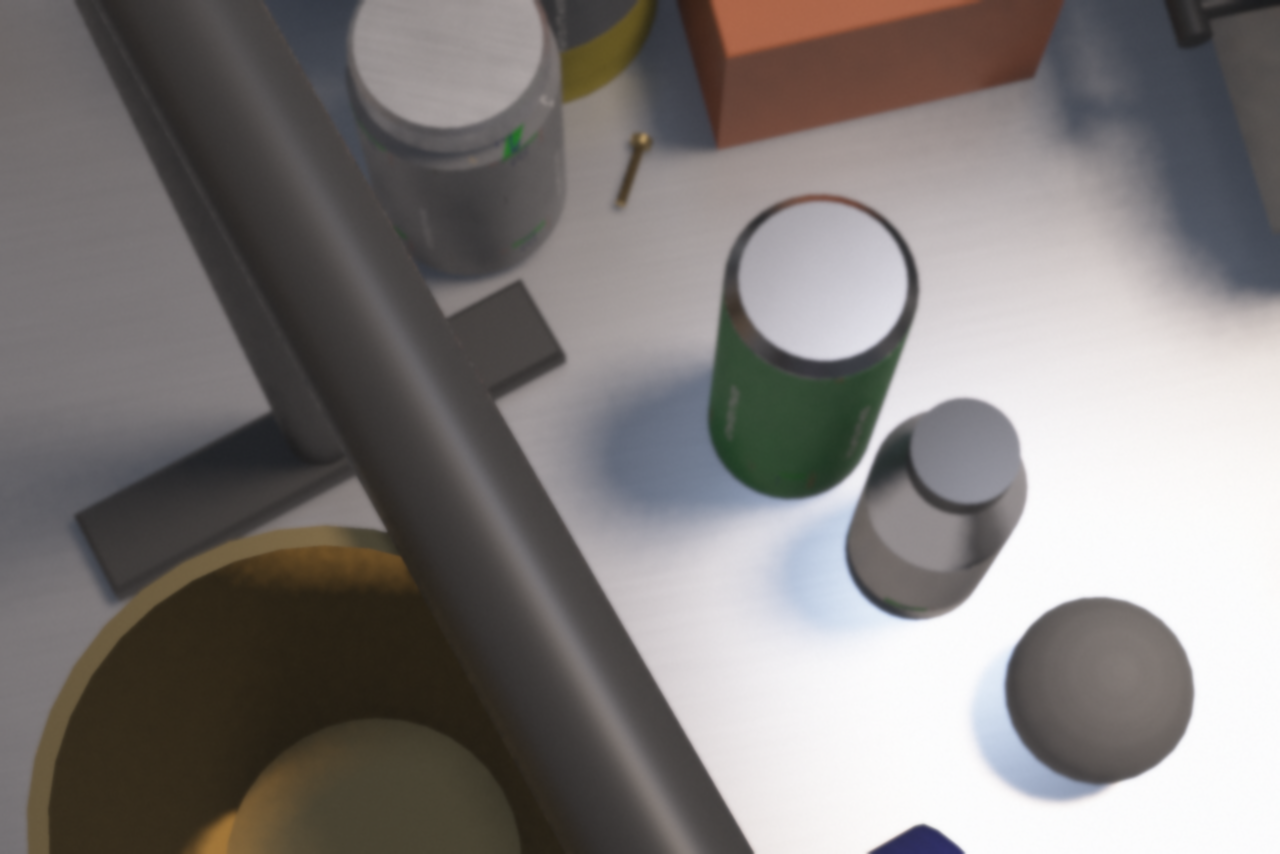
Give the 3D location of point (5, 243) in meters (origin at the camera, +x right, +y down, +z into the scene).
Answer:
(-0.208, -0.060, 0.782)

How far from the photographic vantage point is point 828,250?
2.099 feet

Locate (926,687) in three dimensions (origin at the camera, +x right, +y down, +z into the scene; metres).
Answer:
(0.089, 0.081, 0.741)

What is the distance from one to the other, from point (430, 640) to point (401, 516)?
0.048 meters

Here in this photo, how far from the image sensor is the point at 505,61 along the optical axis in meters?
0.677

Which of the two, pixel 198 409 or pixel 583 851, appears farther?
pixel 198 409

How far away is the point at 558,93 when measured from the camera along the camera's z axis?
0.699 metres

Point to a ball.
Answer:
(1100, 689)

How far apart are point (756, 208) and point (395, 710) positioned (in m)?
0.406

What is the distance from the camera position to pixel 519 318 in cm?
76.3

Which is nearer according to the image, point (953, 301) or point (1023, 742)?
point (1023, 742)

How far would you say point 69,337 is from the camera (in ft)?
2.534

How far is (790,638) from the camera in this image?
0.746 metres

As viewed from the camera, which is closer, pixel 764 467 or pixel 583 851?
pixel 583 851

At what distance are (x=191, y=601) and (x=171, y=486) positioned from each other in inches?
16.08

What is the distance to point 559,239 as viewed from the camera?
78.3cm

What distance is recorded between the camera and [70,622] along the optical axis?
0.746m

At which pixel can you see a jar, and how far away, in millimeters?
(460, 126), 671 millimeters

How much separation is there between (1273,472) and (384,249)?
1.605 ft
